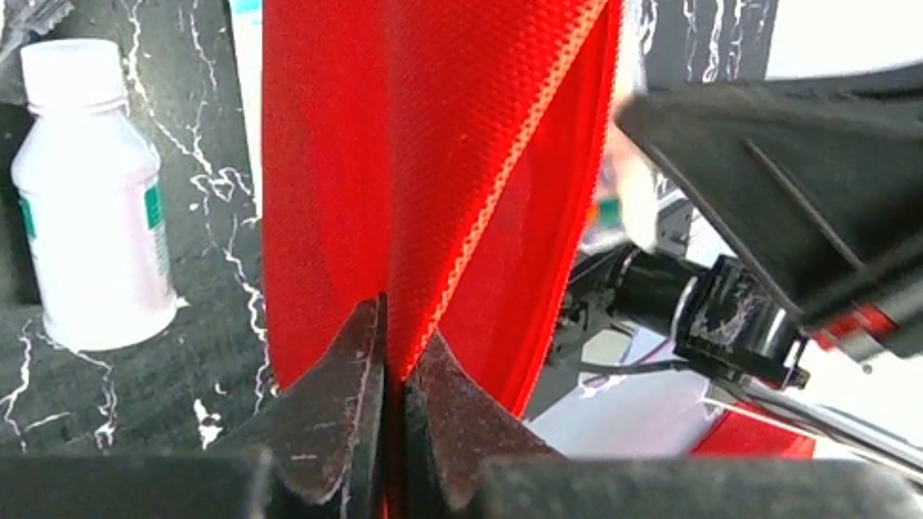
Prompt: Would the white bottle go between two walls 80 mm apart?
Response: yes

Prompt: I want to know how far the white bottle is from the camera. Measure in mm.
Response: approximately 231 mm

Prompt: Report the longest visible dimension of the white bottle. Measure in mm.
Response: approximately 102 mm

